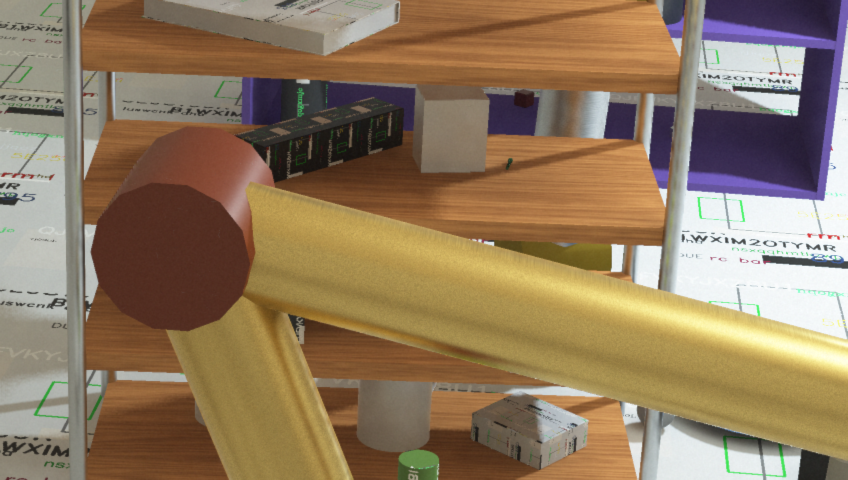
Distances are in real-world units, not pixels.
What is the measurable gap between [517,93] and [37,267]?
868 millimetres

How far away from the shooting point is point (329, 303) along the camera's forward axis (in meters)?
1.30

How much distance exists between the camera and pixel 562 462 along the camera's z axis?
6.645 ft

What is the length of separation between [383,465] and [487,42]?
1.396 ft

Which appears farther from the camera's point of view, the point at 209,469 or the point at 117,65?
the point at 209,469

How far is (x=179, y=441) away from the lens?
202.7cm

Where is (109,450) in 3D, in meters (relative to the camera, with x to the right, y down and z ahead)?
(-0.298, 0.200, 2.003)

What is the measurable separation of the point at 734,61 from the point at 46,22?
1094mm

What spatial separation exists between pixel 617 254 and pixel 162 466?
78.6 centimetres

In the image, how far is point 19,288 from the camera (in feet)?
7.83

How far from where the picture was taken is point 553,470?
2.01m

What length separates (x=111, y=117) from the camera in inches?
80.01

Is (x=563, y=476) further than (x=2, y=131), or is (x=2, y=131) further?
(x=2, y=131)

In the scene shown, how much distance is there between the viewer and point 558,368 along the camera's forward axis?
1.31 meters

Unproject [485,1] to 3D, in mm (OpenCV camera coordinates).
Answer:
(58, -223, 1977)

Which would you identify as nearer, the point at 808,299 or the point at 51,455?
the point at 51,455

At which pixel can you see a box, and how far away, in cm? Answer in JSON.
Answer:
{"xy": [529, 430], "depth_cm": 202.0}

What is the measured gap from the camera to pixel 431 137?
193.0cm
